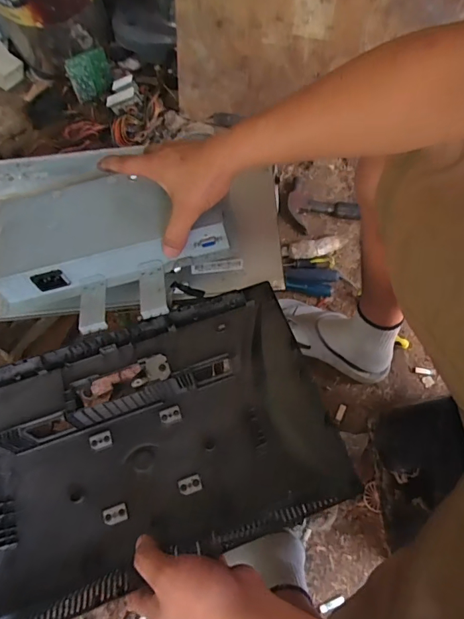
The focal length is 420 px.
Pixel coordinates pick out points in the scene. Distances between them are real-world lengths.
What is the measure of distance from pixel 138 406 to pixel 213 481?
111 mm

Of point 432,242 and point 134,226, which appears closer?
point 432,242

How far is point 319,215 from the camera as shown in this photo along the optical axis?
0.935m

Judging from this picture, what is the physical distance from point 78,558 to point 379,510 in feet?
1.758

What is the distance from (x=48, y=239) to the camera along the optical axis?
1.558 feet

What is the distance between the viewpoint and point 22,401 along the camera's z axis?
0.444 m

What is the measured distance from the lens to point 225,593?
31.2 cm

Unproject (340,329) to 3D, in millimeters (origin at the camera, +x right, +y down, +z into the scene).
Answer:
(202, 37, 767)

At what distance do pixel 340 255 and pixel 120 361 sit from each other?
0.600m

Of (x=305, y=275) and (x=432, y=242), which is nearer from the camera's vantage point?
(x=432, y=242)

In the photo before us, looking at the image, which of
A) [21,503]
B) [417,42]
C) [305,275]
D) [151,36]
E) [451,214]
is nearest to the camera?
[417,42]

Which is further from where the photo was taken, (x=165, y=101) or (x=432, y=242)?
(x=165, y=101)

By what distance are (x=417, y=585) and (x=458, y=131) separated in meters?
0.367

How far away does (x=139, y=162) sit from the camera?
17.78 inches

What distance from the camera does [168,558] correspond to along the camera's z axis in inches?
13.15

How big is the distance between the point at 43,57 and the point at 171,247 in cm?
99.5

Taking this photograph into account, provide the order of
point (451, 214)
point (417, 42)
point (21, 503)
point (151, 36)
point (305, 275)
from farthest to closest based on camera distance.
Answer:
1. point (151, 36)
2. point (305, 275)
3. point (21, 503)
4. point (451, 214)
5. point (417, 42)

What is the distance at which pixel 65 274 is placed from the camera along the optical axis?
18.15 inches

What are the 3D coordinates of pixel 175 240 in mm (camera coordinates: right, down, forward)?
(-55, -69, 432)

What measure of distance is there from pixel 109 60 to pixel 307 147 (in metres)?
1.037

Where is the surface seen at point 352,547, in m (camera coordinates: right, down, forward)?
(0.214, 0.418, 0.721)

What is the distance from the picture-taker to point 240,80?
3.250 ft

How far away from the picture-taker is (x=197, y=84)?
1033 mm
